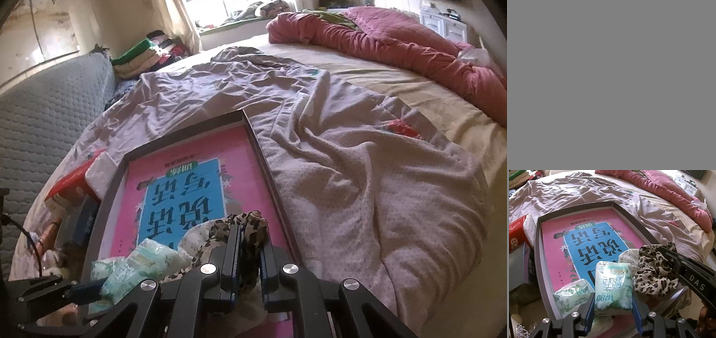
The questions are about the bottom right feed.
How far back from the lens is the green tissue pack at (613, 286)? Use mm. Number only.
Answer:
111
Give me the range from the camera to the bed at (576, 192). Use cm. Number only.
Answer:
40.0
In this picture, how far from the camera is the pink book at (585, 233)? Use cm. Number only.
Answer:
21.6
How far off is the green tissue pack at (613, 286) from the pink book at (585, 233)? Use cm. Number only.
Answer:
14.7
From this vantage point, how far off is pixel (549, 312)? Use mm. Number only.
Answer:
89
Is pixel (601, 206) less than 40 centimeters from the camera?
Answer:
Yes
